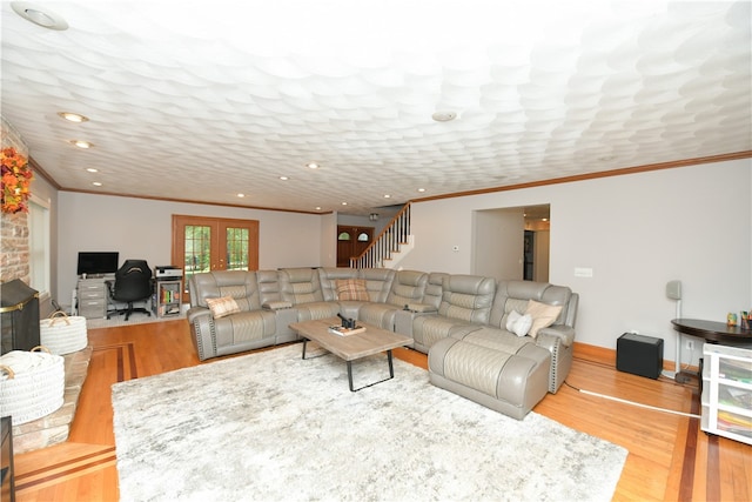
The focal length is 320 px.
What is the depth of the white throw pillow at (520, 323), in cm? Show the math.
Edges: (506, 320), (531, 327)
Physical size: about 29.0 cm
Size in the image = sqrt((531 - 506)^2 + (327 - 320)^2) = 26 px
Distance = focal length * physical size / size in the image = 320 * 29.0 / 26 = 356.9 cm
